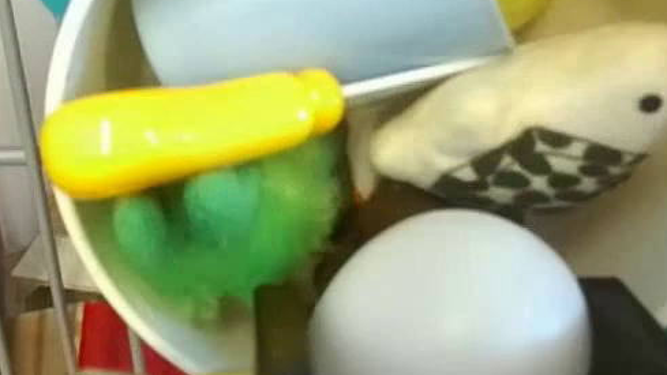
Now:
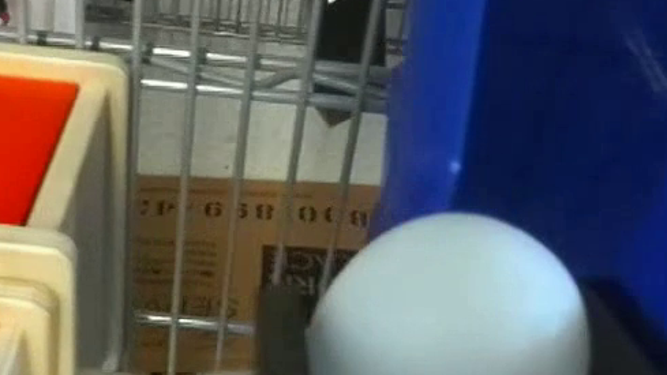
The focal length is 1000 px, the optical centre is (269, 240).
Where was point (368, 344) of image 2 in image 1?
moved
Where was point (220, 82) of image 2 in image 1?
out of view
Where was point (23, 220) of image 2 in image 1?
out of view
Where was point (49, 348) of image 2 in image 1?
out of view
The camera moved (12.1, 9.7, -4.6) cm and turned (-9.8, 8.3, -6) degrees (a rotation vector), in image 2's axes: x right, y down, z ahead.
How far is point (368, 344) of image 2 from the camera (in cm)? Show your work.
In image 1: it moved, so can't triangulate
Estimated depth ≈ 15.1 cm
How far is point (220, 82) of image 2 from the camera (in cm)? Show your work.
In image 1: out of view, so can't triangulate
Estimated depth ≈ 36.5 cm
